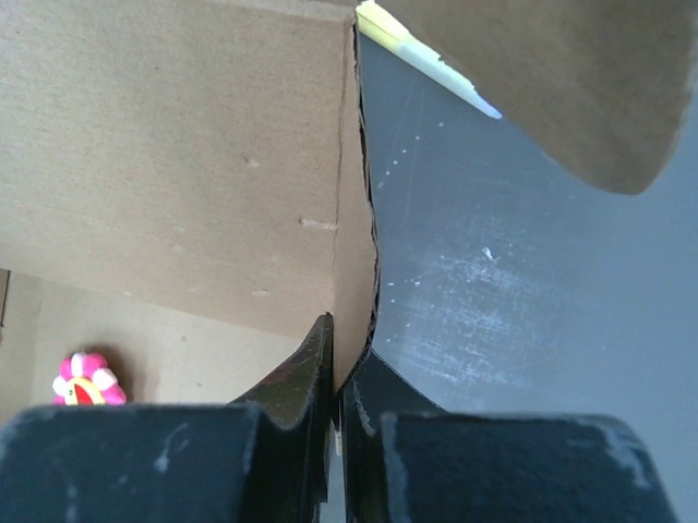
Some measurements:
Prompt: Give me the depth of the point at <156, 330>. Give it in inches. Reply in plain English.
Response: The camera is separated from the point at <156, 330> by 12.0 inches.

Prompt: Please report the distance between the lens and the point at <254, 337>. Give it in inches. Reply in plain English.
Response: The camera depth at the point at <254, 337> is 11.6 inches.

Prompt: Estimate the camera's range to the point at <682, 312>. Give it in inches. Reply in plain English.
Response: Measured from the camera, the point at <682, 312> is 10.5 inches away.

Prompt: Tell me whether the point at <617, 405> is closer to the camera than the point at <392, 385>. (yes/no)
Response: No.

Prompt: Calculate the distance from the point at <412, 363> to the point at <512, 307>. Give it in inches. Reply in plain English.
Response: The distance from the point at <412, 363> to the point at <512, 307> is 3.0 inches.

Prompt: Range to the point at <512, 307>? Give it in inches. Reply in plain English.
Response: The camera is separated from the point at <512, 307> by 10.9 inches.

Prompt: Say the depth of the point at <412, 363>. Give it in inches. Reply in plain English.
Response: The z-distance from the camera to the point at <412, 363> is 11.4 inches.

